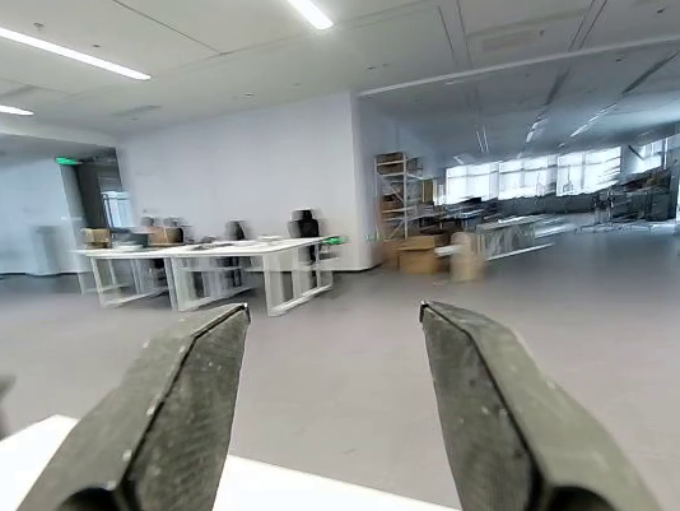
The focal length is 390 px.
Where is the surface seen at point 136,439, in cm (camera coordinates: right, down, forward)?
(-2.9, 2.6, 5.3)

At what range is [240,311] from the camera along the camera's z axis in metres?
0.10

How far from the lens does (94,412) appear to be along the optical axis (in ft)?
0.19

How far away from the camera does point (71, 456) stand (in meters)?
0.05

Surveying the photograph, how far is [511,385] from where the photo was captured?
0.200 ft

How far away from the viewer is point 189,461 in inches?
2.49

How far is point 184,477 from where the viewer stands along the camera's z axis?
2.42 inches

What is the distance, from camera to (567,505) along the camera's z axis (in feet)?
0.16

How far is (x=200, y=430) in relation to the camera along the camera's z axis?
6.9 centimetres

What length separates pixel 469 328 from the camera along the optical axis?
75mm
